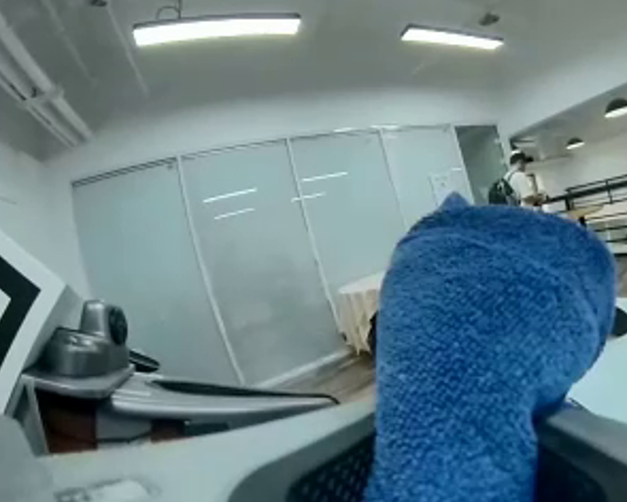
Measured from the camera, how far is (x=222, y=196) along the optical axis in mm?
3250

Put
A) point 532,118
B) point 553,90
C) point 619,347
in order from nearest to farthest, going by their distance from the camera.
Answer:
point 619,347, point 553,90, point 532,118

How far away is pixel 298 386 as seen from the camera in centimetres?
301.5

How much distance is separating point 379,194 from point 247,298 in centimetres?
173.2

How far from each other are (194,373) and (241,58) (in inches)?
121.97

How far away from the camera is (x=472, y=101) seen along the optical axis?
3.84m

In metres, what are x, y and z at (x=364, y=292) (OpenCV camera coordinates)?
(0.382, 0.325, 2.519)

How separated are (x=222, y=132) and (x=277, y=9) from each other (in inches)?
51.33

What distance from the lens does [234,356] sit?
3.18 meters

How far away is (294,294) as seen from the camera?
332.3 cm

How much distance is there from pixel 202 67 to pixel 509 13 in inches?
142.82

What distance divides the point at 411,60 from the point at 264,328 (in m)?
3.60

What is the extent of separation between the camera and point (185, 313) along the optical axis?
313.6 centimetres

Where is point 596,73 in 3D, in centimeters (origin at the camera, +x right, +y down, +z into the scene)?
(302.0, -212.8, 236.5)

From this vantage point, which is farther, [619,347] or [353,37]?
[353,37]

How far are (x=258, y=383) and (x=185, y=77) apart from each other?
3.04 meters

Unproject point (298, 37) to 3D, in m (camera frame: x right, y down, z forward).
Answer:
(-0.321, -2.292, 3.284)

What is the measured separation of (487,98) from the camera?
12.807 feet

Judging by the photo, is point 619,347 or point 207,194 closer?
point 619,347

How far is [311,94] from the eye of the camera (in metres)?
3.45

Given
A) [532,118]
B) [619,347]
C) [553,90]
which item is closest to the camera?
[619,347]

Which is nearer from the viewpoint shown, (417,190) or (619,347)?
(619,347)

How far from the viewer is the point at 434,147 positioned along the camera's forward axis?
3683 millimetres
